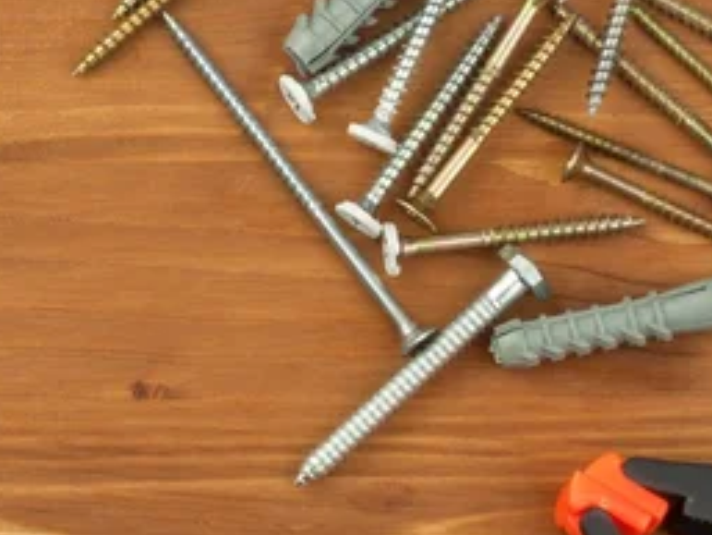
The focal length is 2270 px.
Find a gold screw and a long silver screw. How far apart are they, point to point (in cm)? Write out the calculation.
Gold screw: at (486, 126), depth ~ 45.0 cm
Long silver screw: at (300, 189), depth ~ 44.8 cm
Offset across the image ~ 3.9 cm
Depth offset = 45.0 - 44.8 = 0.2 cm
Distance = sqrt(offset across the image**2 + depth offset**2) = sqrt(3.9**2 + 0.2**2) = 3.9 cm
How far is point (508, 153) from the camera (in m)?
0.45
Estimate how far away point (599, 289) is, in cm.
44.7
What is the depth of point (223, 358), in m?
0.45
